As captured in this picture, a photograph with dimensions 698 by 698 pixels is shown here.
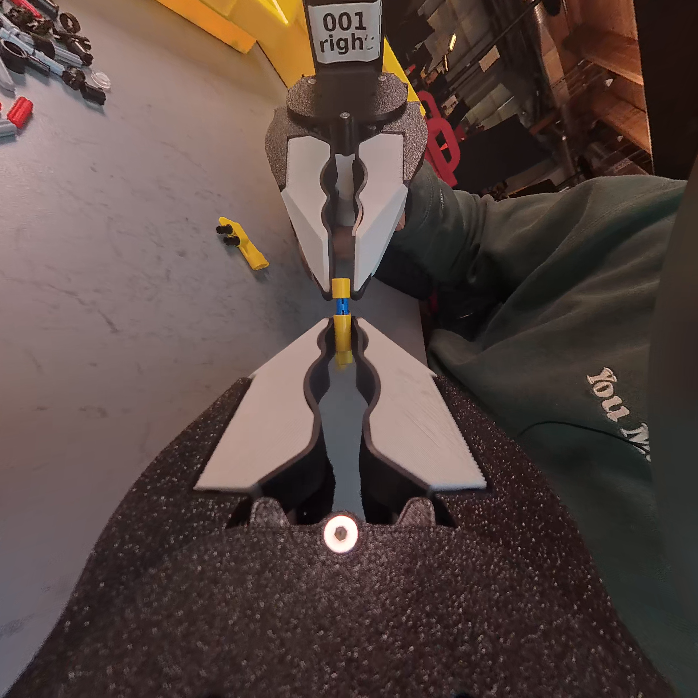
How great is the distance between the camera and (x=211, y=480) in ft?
0.212

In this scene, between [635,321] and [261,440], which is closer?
[261,440]

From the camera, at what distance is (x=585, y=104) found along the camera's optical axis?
4.601 m

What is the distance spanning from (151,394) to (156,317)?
0.036m

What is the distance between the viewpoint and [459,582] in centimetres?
4.6

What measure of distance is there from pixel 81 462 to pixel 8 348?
0.043m

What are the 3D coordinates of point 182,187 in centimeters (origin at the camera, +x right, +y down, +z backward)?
(-9.8, -9.6, -17.3)

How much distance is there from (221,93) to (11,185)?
0.662 ft

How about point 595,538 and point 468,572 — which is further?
point 595,538

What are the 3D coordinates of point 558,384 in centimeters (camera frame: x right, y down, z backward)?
(17.6, 3.0, -24.6)

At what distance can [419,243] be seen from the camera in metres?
0.339

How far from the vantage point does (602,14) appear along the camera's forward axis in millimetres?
3756

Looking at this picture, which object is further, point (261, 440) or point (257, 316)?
point (257, 316)

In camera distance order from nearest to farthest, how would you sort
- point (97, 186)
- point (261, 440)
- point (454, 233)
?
1. point (261, 440)
2. point (97, 186)
3. point (454, 233)

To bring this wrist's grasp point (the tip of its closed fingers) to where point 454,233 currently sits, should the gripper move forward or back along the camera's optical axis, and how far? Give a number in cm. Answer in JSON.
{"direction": "forward", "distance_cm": 19.5}

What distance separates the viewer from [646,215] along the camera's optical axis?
26.4 cm

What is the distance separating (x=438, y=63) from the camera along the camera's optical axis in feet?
14.195

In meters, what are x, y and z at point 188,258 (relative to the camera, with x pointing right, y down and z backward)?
(-0.086, -0.049, -0.157)

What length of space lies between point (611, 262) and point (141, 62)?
16.03 inches

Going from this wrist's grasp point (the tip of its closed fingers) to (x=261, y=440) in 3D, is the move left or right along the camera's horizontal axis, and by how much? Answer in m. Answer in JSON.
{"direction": "left", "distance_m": 0.022}

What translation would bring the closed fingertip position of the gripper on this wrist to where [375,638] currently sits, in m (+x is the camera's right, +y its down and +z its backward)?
(0.004, 0.055, 0.112)

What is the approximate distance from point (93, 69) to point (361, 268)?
0.612 ft

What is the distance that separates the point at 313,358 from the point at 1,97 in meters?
0.171

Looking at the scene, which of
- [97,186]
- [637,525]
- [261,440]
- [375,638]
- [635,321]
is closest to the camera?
[375,638]

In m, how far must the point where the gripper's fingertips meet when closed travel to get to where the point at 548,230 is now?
0.302

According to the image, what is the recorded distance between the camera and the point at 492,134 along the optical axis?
1.210 m

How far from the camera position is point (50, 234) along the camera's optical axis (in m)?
0.115
